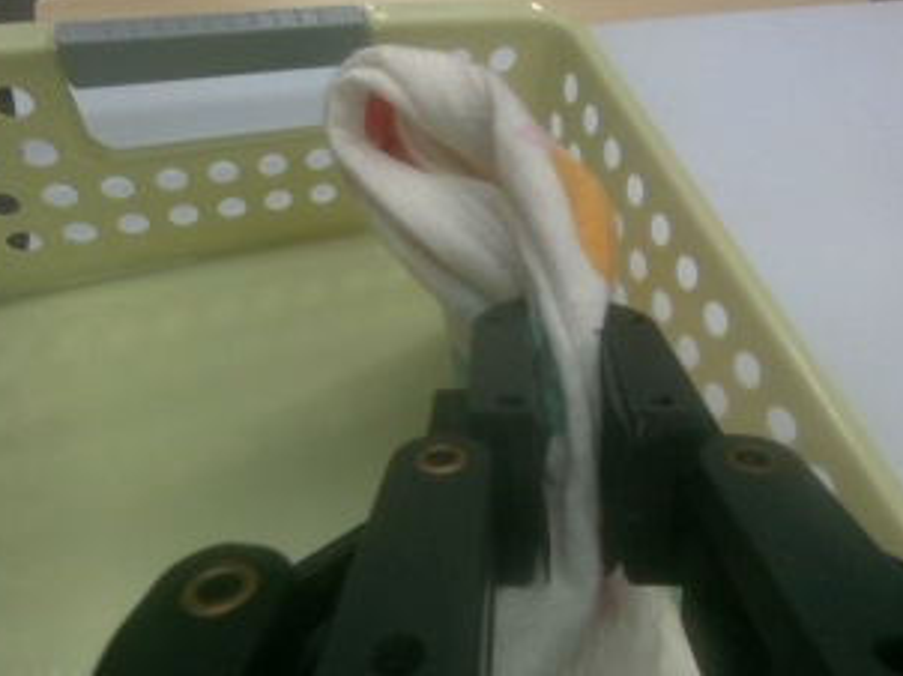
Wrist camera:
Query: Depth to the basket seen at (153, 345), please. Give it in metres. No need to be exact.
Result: 0.20 m
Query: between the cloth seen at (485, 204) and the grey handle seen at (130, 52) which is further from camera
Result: the grey handle
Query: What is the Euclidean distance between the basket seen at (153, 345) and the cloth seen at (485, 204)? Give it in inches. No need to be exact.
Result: 6 in
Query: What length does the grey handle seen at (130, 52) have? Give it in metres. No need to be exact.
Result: 0.08 m
